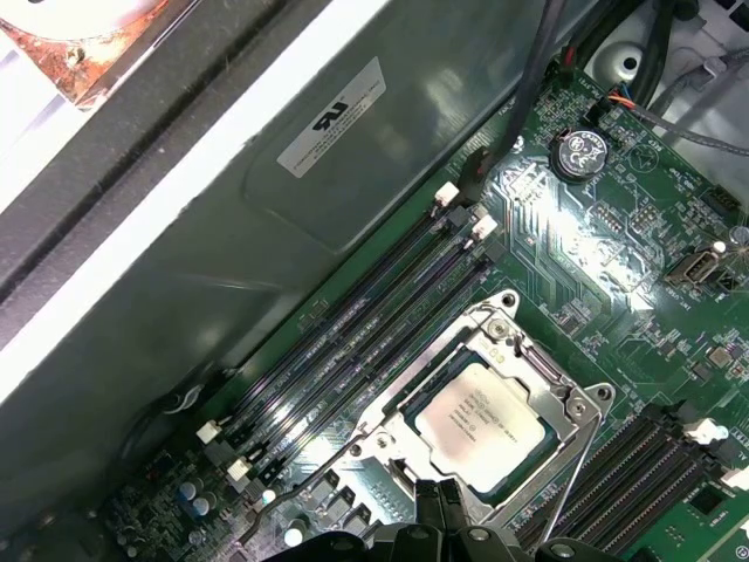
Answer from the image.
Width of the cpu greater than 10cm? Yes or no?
no
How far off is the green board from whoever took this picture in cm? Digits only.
19.9
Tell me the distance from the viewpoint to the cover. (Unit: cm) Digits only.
19.5
